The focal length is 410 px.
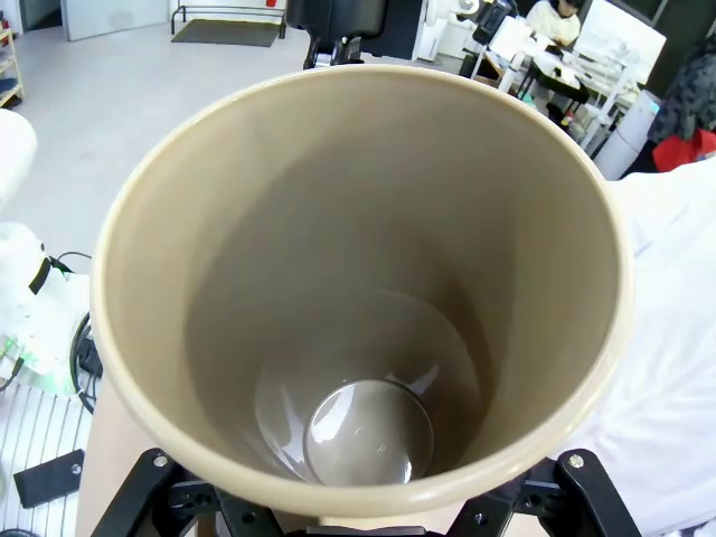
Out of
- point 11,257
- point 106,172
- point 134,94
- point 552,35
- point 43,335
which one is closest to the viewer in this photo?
point 11,257

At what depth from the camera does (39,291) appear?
45.4 centimetres

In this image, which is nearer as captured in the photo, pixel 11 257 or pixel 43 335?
pixel 11 257

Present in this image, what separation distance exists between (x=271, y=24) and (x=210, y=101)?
1530 mm

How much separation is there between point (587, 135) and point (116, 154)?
9.905ft

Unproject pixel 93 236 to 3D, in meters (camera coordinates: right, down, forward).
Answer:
(-1.199, -0.182, 1.522)

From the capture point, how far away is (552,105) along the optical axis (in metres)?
2.326

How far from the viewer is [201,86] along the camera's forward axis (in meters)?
2.313

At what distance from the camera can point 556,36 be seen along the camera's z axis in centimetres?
257.0

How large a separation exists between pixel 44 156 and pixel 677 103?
3312mm

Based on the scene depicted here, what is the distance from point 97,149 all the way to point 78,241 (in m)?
0.663

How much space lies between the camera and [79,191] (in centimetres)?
163.8

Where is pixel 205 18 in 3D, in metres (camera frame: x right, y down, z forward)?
(-1.464, -2.400, 3.023)

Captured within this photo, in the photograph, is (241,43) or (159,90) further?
(241,43)

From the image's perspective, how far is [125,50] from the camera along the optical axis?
8.230 feet

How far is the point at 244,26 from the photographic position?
302.7 cm

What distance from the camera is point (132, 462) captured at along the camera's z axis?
1.273ft

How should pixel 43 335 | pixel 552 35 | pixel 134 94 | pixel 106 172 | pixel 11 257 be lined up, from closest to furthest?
pixel 11 257
pixel 43 335
pixel 106 172
pixel 134 94
pixel 552 35

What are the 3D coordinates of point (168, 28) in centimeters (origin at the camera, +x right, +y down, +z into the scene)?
(-173.9, -222.2, 284.5)

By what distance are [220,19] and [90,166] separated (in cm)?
223.1

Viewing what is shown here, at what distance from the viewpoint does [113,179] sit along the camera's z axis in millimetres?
1722

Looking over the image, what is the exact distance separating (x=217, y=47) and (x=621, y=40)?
2916 mm

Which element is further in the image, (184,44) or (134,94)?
(184,44)
